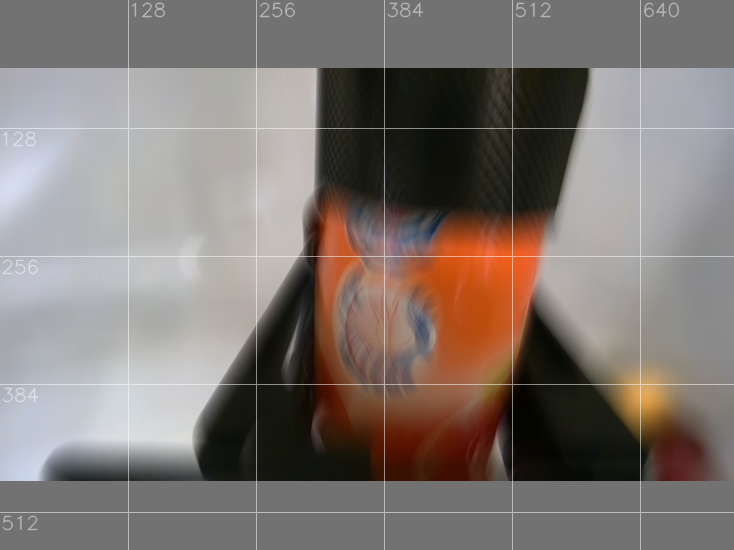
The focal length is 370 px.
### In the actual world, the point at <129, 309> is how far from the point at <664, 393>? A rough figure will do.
approximately 30 inches

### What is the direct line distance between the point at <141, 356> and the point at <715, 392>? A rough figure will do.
approximately 32 inches

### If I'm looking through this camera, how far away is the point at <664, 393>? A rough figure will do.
approximately 23 inches

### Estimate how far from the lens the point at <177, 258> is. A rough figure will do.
approximately 15 inches

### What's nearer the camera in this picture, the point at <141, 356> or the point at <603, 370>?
the point at <141, 356>

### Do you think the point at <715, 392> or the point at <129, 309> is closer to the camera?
the point at <129, 309>

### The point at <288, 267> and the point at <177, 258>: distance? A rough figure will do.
approximately 5 inches

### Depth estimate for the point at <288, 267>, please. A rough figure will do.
approximately 17 inches

